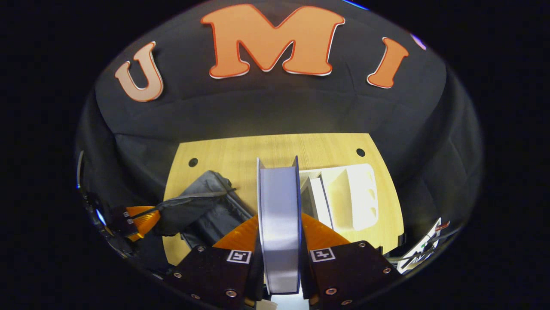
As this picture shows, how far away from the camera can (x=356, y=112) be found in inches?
20.23

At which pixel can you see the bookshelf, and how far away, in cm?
[359,198], 34.5 cm

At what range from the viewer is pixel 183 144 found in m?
0.692

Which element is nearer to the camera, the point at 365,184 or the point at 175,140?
the point at 365,184

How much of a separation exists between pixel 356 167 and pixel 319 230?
36.0 cm

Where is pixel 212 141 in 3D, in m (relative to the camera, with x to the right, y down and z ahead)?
(-0.350, -0.107, 0.694)

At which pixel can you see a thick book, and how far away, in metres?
(279, 202), 0.106 metres

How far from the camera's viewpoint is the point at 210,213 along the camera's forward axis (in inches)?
17.29

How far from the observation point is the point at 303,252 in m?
0.071

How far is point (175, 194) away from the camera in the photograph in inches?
19.61

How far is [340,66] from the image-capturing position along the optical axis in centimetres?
29.6

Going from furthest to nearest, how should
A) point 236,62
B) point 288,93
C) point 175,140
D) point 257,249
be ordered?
point 175,140, point 288,93, point 236,62, point 257,249

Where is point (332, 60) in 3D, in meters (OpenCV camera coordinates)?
(0.168, -0.330, 0.278)

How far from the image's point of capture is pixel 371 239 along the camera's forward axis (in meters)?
0.375

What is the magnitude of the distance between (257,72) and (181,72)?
9.75 inches

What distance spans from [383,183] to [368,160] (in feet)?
0.527

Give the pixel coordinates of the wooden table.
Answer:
(241, 155)

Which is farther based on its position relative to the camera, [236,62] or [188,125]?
[188,125]

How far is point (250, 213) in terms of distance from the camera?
1.383 feet

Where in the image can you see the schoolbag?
[206,211]

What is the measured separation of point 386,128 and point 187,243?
1166 millimetres
